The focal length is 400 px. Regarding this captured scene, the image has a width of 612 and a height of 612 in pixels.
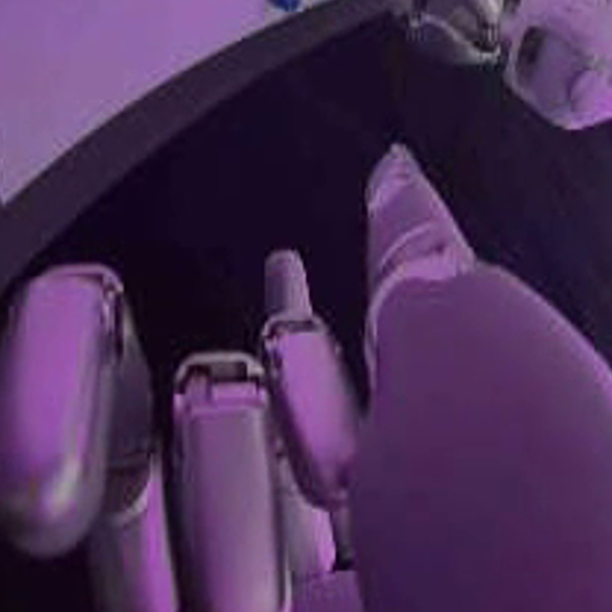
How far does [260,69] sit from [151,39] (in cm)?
22.1

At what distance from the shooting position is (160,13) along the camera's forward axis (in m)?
0.209

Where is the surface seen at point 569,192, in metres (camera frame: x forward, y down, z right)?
(1.393, -0.405, 1.084)

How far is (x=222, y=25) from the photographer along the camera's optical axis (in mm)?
273

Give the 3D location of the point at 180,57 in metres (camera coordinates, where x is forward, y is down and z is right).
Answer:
(0.263, -0.141, -0.094)

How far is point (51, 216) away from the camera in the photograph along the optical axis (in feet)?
0.869

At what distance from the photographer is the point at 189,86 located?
13.07 inches

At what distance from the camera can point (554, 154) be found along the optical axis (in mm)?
1443

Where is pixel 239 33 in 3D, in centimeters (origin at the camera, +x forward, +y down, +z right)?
(30.4, -17.9, -6.1)

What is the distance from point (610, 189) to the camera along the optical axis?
65.76 inches

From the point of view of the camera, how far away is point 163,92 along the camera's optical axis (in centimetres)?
30.1

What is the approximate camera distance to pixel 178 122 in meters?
0.348

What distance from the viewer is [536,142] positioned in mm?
1395

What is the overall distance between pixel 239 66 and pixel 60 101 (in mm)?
228
